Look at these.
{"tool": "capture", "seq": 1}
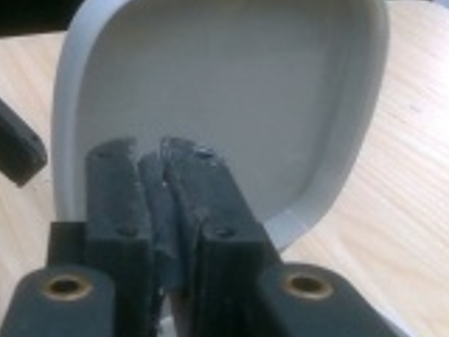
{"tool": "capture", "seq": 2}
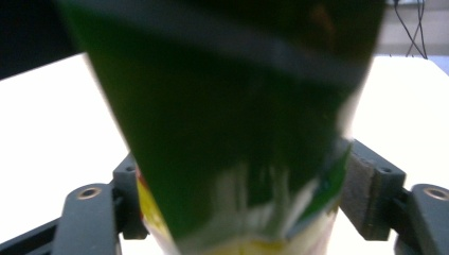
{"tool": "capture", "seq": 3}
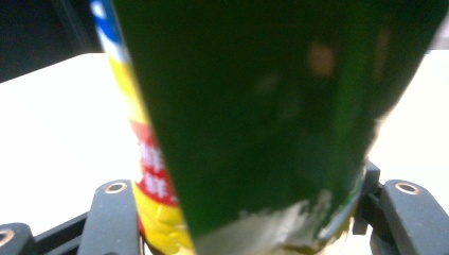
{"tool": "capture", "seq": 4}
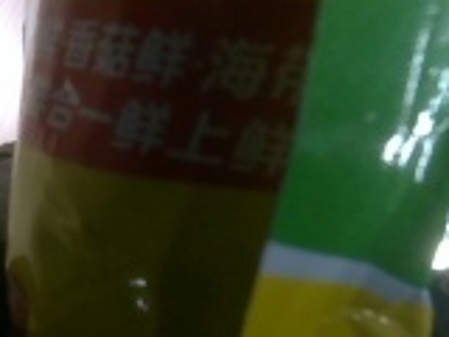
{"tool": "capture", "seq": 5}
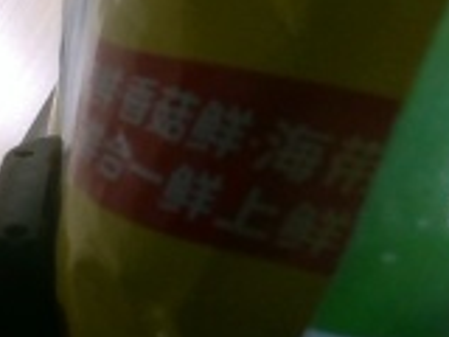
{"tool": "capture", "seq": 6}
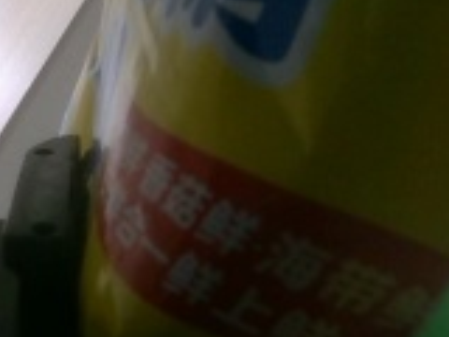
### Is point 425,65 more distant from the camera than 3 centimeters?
Yes

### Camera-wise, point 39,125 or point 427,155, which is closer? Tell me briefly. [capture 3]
Point 427,155, it seems.

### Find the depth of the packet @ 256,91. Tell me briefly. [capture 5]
Close to 4.9 centimeters.

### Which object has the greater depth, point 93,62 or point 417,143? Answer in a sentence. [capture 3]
Point 93,62, it's more distant.

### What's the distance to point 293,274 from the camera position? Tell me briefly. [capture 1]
Approximately 7.4 centimeters.

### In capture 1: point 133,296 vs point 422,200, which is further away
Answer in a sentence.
It would be point 422,200.

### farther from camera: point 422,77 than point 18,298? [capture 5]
No

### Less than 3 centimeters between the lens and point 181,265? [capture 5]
No

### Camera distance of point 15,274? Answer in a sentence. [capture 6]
It's 8.1 centimeters away.

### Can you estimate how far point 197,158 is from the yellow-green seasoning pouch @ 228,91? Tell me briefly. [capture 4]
Just about 0.6 centimeters.

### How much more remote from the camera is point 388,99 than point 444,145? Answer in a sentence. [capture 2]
My estimate is 7.4 centimeters.

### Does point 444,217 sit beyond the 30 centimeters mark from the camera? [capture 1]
Yes

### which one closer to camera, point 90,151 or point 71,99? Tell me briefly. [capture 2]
Should be point 90,151.

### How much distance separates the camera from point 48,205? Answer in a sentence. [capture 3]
Its depth is about 18.8 centimeters.

